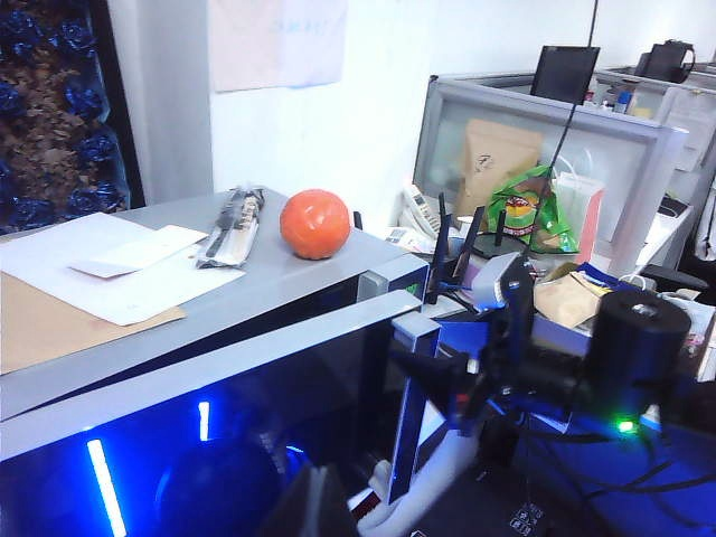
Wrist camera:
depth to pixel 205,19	28 inches
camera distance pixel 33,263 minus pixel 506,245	-24 inches
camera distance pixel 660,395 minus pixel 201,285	-5 inches
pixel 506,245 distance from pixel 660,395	30 inches
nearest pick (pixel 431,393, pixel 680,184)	Pixel 431,393
